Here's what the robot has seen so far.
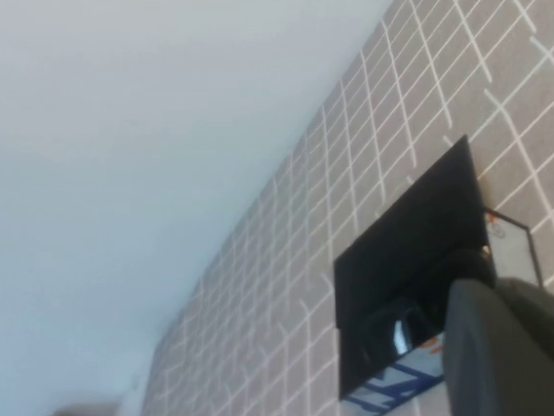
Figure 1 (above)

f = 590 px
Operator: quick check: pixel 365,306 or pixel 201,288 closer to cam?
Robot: Pixel 365,306
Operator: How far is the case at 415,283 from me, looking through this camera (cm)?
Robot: 39.7 centimeters
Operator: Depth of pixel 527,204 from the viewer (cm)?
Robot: 39.1 centimeters
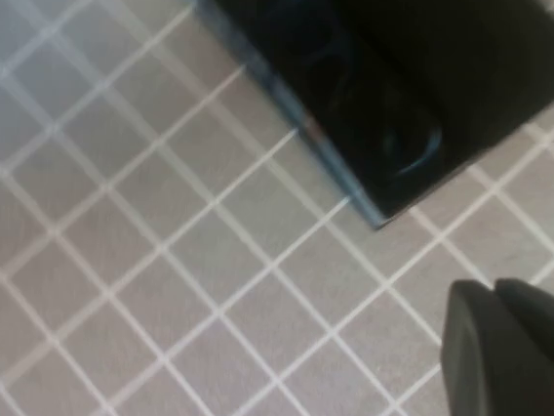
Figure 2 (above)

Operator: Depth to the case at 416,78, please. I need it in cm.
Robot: 28.7 centimeters
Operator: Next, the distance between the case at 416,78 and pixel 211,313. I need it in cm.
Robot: 15.8 centimeters
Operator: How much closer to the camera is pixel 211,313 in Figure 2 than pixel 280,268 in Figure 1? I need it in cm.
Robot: 48.5 centimeters
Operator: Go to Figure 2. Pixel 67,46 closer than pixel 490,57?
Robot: Nope
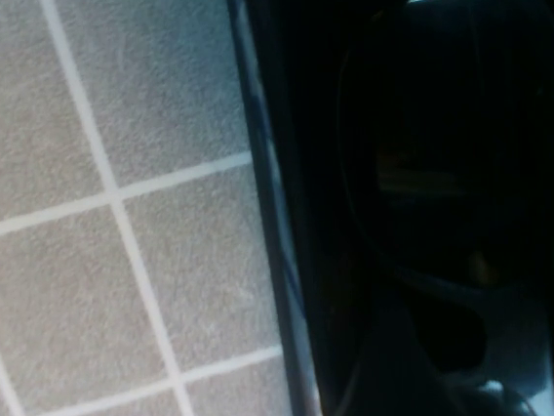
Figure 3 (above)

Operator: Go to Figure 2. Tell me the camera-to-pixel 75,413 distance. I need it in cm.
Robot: 30.8 centimeters
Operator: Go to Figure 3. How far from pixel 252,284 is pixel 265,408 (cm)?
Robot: 3.2 centimeters
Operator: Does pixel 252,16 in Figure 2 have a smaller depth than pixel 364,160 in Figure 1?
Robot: Yep
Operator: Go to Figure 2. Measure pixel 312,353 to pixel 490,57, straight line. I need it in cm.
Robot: 17.0 centimeters
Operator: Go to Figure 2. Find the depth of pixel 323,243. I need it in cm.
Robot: 31.5 centimeters
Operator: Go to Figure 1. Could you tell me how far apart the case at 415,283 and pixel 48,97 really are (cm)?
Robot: 72.6 centimeters
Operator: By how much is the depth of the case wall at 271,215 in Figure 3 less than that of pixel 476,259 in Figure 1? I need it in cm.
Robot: 22.2 centimeters
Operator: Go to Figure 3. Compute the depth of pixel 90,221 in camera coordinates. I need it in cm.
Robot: 13.1 centimeters
